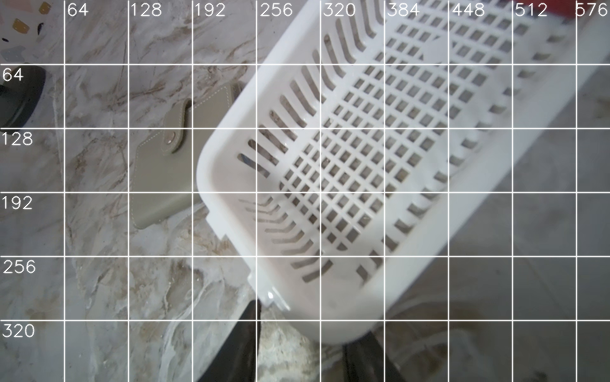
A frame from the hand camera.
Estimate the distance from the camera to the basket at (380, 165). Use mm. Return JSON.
{"value_mm": 112}
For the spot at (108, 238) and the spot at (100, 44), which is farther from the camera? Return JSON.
{"value": "spot at (100, 44)"}
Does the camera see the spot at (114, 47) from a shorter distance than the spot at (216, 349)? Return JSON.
{"value": false}
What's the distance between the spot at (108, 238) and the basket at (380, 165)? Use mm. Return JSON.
{"value_mm": 237}
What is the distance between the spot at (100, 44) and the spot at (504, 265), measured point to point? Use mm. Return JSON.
{"value_mm": 467}
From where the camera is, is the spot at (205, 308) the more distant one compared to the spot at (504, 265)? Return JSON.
{"value": true}
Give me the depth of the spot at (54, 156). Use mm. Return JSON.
{"value_mm": 272}
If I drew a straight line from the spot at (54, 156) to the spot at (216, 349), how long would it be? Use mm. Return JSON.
{"value_mm": 326}
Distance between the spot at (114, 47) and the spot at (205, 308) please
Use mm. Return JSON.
{"value_mm": 328}
